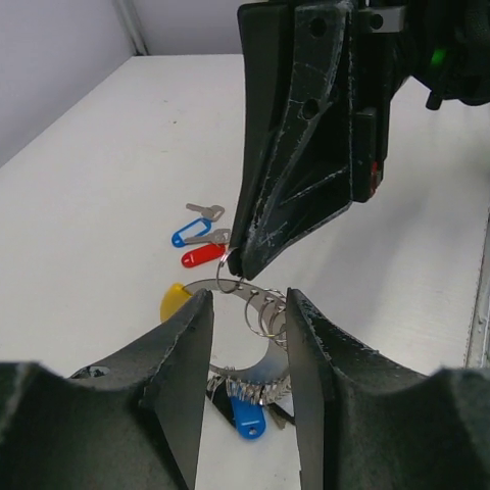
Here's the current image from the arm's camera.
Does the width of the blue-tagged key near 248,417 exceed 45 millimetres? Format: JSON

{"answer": false}

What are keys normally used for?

They are used to open and close locks.

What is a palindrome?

It is a word or phrase that reads the same forwards and backwards, such as "level".

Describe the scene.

A black robot gripper reaches down over a pale, flat surface, holding a thin metal ring. Keys with coloured tags lie on the surface, along with a shiny, curved metal object. Two dark gripper fingers stick up from the bottom of the view.

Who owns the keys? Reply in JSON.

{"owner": null, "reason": "The photo can't show who owns the keys."}

